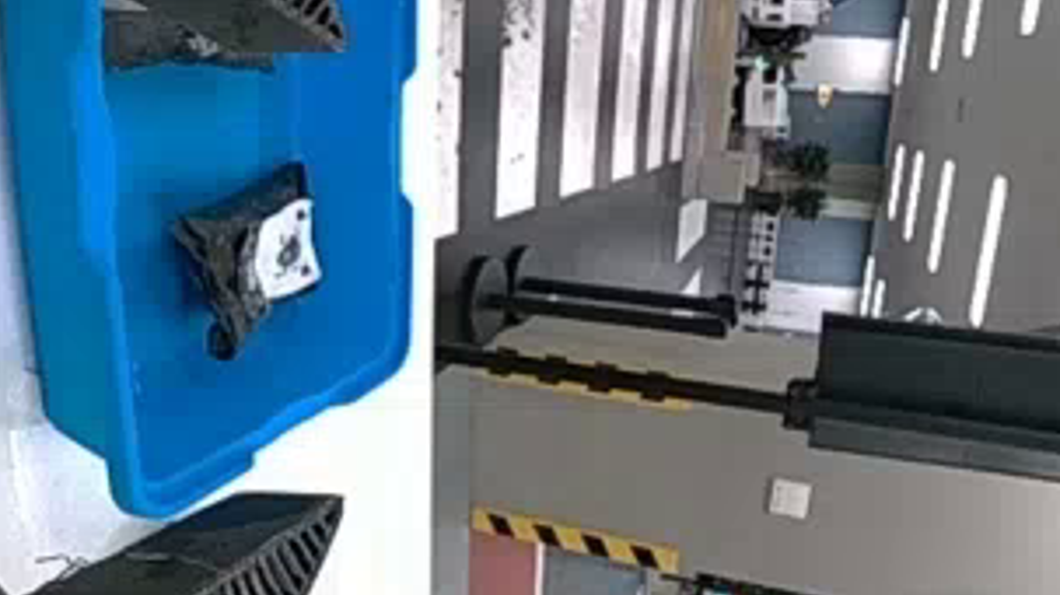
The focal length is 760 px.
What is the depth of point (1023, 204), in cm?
546.8
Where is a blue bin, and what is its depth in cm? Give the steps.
Pixel: (145, 141)
Opposite edges: (19, 187), (397, 187)
Apparent span = 397 - 19 = 378 px
True span ≈ 21.0 cm
Distance = focal length * true span / apparent span = 760 * 21.0 / 378 = 42.2 cm
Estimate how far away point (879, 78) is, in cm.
1075.0
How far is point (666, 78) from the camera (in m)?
5.55
